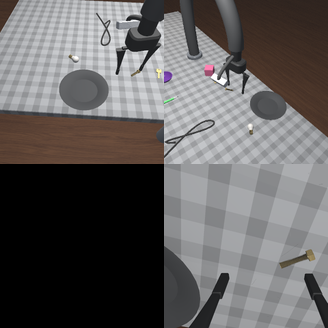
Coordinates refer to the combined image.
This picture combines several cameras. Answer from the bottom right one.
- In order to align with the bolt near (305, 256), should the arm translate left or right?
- Right
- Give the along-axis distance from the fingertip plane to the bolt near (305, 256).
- 2.1 cm
